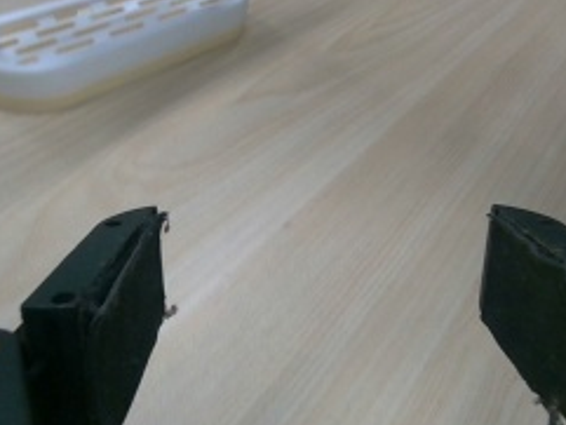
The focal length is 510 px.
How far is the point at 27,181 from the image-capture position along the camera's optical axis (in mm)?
215

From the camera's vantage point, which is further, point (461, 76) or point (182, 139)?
point (461, 76)

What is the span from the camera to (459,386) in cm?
19.2

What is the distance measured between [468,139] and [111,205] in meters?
0.198

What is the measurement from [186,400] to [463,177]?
0.181 m

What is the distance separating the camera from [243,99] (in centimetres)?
27.6

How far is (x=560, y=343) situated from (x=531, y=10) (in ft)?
1.395

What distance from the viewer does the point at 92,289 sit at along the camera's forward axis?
0.067 meters

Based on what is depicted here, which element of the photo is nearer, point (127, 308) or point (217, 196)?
point (127, 308)

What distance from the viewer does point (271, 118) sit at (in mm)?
270

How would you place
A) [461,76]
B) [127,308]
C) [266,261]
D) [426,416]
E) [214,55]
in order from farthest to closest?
[461,76], [214,55], [266,261], [426,416], [127,308]

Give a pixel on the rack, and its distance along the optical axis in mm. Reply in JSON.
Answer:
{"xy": [104, 27], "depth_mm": 274}

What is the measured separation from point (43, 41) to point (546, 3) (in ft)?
1.319

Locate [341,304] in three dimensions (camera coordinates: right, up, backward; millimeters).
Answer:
(24, -37, -206)

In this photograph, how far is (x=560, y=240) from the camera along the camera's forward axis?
3.24 inches

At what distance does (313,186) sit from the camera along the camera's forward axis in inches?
9.61

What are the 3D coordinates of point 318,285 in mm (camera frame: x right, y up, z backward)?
(14, -30, -209)

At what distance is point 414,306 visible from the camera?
0.211m
